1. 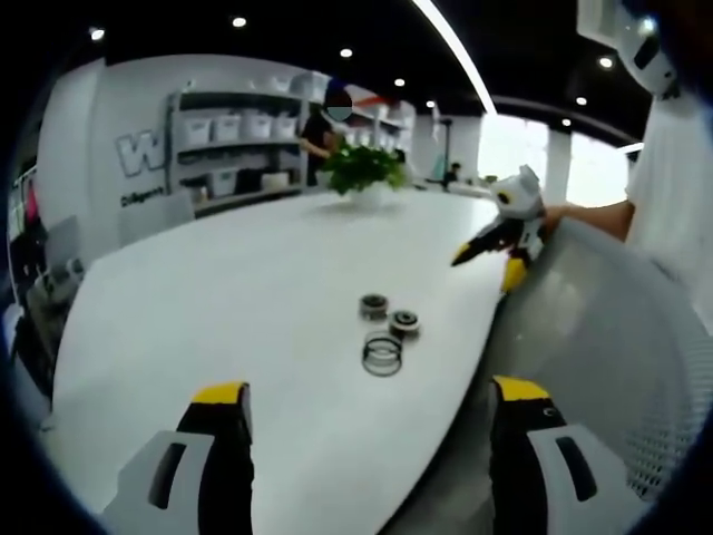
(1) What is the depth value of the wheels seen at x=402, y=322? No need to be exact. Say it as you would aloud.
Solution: two hundred eighty-nine millimetres
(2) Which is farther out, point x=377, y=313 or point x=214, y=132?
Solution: point x=214, y=132
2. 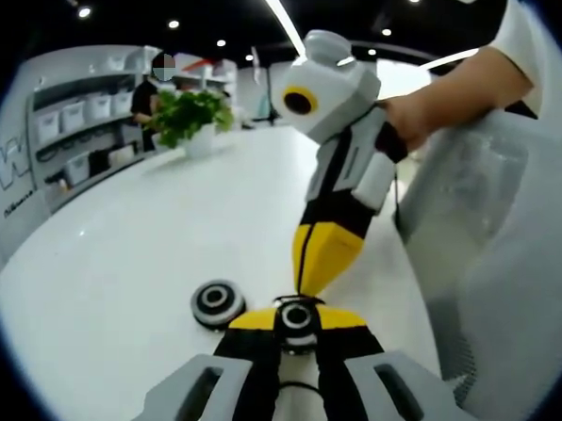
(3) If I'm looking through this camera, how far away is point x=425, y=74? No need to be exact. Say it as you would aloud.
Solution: three thousand two hundred ninety-two millimetres
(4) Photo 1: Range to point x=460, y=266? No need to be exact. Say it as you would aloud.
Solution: four hundred ninety-one millimetres
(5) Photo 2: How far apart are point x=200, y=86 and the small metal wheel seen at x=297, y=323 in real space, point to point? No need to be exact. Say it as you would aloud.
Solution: three thousand eight hundred sixty-four millimetres
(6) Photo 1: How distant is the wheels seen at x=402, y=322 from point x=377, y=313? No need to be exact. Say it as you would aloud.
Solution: forty-two millimetres
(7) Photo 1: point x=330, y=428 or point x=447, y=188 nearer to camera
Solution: point x=330, y=428
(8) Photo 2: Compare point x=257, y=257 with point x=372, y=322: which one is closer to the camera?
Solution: point x=372, y=322
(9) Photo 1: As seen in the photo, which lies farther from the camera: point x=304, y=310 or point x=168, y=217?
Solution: point x=168, y=217
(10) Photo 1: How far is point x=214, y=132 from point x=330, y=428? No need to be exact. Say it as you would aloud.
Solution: two thousand three hundred fifty-six millimetres
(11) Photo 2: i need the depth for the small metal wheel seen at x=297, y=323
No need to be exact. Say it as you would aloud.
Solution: one hundred sixteen millimetres
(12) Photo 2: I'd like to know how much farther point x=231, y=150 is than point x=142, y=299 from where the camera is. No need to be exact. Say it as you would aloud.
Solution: six hundred fifty-four millimetres
